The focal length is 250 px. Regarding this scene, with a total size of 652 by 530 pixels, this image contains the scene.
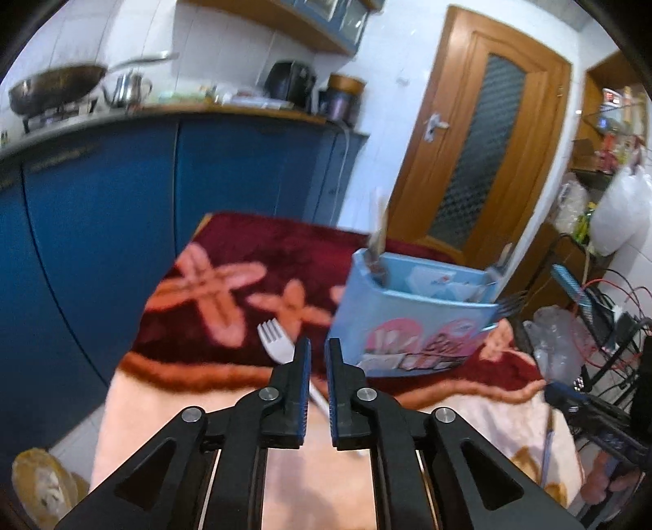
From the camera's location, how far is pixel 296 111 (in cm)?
77.3

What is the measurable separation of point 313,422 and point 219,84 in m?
1.312

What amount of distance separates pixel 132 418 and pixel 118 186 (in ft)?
1.567

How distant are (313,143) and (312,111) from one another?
0.200 metres

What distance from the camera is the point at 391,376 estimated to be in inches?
9.60

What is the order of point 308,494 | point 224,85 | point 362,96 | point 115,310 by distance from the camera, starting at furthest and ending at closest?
point 362,96, point 224,85, point 115,310, point 308,494

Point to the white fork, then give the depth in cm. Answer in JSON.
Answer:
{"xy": [275, 341], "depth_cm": 24.8}

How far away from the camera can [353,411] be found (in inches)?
2.88

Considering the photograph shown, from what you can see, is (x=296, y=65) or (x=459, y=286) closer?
(x=459, y=286)

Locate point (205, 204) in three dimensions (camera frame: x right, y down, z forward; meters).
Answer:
(-0.329, -0.215, 0.648)

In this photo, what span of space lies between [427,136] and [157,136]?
4.224ft

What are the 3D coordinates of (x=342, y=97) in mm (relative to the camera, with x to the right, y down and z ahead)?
(118, -995, 1119)

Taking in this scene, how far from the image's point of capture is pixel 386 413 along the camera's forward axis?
0.221 ft

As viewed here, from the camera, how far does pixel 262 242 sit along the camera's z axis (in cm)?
38.8

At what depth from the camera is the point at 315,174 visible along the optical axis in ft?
3.685

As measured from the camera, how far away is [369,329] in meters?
0.200

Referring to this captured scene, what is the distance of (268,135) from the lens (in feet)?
2.353

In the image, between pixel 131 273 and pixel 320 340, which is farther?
pixel 131 273
